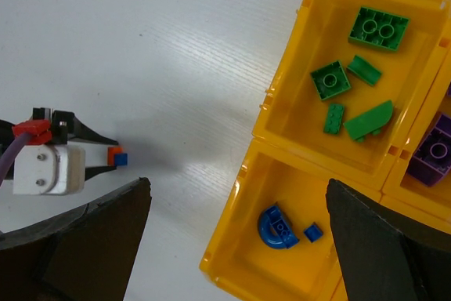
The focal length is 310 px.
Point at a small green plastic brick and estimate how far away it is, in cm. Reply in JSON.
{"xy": [377, 28], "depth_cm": 29.5}
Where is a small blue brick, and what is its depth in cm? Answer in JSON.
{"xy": [312, 232], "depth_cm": 33.2}
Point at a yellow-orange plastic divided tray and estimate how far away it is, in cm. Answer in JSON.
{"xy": [294, 284], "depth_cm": 34.8}
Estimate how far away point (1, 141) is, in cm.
27.9
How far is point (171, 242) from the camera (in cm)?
39.8
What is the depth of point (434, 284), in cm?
6.2
